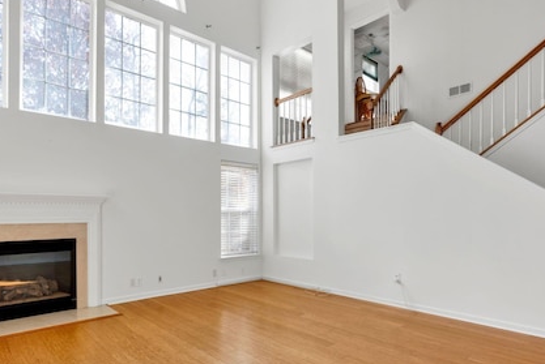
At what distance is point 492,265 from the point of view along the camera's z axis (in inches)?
171

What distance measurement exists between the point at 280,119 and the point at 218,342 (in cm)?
469

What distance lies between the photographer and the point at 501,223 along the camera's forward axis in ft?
14.2

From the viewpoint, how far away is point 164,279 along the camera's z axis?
5.16 meters

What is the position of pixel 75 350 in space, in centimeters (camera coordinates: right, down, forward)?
(-189, 161, 293)

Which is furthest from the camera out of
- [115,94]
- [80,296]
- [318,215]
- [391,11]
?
[391,11]

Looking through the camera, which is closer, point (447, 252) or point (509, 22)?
point (447, 252)

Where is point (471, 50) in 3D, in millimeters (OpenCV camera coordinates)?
(3323, -2227, 6725)

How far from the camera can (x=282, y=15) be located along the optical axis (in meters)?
6.82

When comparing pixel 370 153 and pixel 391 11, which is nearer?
pixel 370 153

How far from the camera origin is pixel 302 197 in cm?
639

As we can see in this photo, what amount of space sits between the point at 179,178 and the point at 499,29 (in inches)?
228

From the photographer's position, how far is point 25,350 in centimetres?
285

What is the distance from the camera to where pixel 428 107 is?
278 inches

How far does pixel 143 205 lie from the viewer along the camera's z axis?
5022mm

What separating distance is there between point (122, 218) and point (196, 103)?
2.48m

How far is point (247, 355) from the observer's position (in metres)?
3.04

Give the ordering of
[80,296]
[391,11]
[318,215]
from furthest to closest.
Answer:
[391,11]
[318,215]
[80,296]

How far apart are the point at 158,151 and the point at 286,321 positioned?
317 cm

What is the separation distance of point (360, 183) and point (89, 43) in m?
4.45

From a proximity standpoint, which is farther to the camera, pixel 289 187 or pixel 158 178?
pixel 289 187

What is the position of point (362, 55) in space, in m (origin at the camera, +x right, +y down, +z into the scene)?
(2.30, -3.35, 10.01)

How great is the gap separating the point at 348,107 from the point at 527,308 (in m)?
5.26
